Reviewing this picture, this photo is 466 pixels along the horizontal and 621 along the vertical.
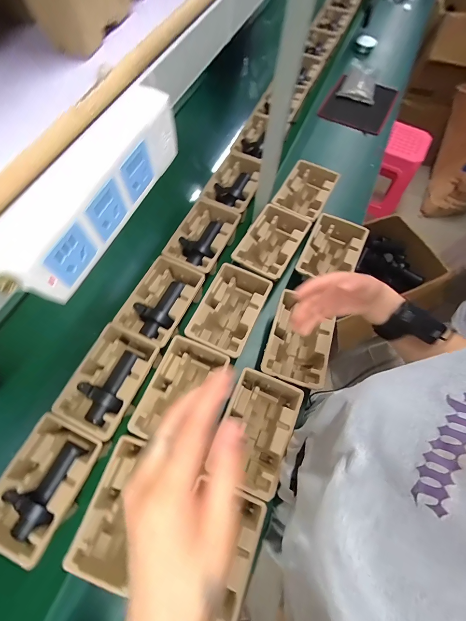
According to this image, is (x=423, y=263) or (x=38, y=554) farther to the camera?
(x=423, y=263)

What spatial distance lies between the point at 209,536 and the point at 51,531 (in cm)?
55.2

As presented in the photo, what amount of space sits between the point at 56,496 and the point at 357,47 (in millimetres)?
1882

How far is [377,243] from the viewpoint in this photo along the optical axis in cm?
138.1

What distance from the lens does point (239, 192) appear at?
0.81 m

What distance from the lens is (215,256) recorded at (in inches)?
29.09

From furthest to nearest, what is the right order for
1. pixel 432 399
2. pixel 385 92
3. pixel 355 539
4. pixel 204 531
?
pixel 385 92 → pixel 432 399 → pixel 355 539 → pixel 204 531

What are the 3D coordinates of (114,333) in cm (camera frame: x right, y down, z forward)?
(-28.8, 5.5, 63.9)

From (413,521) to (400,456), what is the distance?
0.159 feet

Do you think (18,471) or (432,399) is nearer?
(432,399)

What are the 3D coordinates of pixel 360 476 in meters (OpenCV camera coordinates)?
(0.119, 0.156, 0.251)

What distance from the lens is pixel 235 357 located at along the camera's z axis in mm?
614

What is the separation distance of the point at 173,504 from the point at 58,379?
5.149 ft

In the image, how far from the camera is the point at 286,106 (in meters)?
0.53

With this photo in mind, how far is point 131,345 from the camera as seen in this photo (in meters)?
0.68

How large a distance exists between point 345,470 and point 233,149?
93.0 cm

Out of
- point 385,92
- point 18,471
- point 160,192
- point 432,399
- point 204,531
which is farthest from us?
point 160,192

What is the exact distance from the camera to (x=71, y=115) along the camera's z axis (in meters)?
0.17

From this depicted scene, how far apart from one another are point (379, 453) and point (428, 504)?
0.06 metres

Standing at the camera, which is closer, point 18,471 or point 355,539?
point 355,539

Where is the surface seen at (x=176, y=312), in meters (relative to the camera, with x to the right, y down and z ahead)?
(-0.142, 0.005, 0.664)

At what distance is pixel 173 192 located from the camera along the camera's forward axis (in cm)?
162.6

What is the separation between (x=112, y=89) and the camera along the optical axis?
19.4 centimetres
